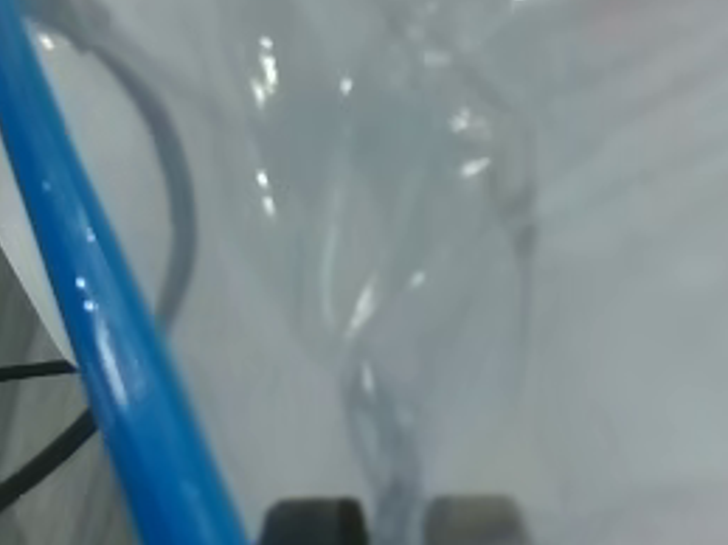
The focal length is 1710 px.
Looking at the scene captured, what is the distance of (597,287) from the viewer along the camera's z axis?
1.034 feet

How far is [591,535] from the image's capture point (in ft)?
1.040

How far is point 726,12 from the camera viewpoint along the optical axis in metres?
0.297

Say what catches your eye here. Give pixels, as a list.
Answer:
- blue strip (43, 212)

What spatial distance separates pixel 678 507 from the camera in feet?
0.991

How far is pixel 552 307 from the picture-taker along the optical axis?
0.323 meters

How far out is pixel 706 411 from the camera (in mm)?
298

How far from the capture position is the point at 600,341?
0.315 meters

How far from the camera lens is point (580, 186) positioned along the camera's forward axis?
0.318m
